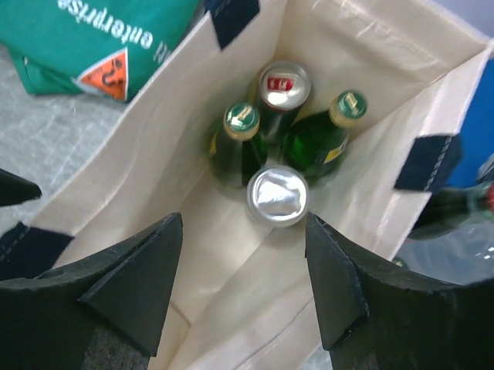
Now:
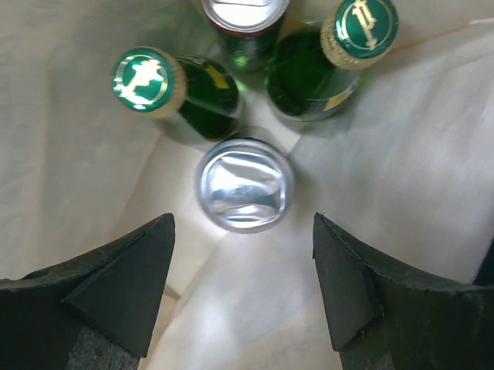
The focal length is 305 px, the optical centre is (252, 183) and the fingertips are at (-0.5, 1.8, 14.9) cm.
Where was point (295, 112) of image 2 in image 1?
[302, 168]
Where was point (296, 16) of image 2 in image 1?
[307, 108]
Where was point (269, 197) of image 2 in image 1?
[294, 201]
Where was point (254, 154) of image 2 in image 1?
[287, 173]
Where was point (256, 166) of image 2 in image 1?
[288, 180]
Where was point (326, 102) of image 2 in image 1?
[326, 155]
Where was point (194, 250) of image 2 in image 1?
[211, 279]
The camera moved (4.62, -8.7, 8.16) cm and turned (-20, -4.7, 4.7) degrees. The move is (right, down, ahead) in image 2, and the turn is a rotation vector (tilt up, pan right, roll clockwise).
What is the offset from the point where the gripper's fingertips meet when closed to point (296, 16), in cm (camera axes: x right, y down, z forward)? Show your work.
In image 1: (307, 108)
Lens distortion: small
Without the rotation = (307, 108) rotated by (20, 4.7, -4.7) degrees = (333, -31)
Parallax in y = -31 - 16 = -47 px
Pixels from centre = -31 - 183 = -214 px
Depth = (focal length * move down - pixels from centre * move ahead) / parallax = (305 * (-8.7) - (-214) * 8.16) / (-47) = (-2653.5 - (-1746.24)) / (-47) = -907.26 / (-47) = 19.3 cm
Right of the camera ~ 2.8 cm
Down from the camera ~ -10.7 cm
Offset = (right, down, depth) - fingertips = (2.8, -10.7, 19.3) - (-0.5, 1.8, 14.9) = (3.3, -12.5, 4.4) cm
Between the fingers? no
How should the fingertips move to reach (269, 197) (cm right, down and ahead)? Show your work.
In image 1: (294, 201)
Lens distortion: small
Without the rotation = (294, 201) rotated by (20, 4.7, -4.7) degrees = (319, 87)
Parallax in y = 87 - 197 = -110 px
Pixels from centre = 87 - 183 = -96 px
Depth = (focal length * move down - pixels from centre * move ahead) / parallax = (305 * (-8.7) - (-96) * 8.16) / (-110) = (-2653.5 - (-783.36)) / (-110) = -1870.14 / (-110) = 17.0 cm
Right of the camera = (x - centre x) * depth / focal length = (269 - 252) * 17.0 / 305 = 0.9 cm
Down from the camera = (y - centre y) * depth / focal length = (197 - 183) * 17.0 / 305 = 0.8 cm
Offset = (right, down, depth) - fingertips = (0.9, 0.8, 17.0) - (-0.5, 1.8, 14.9) = (1.4, -1.0, 2.1) cm
Between the fingers? no
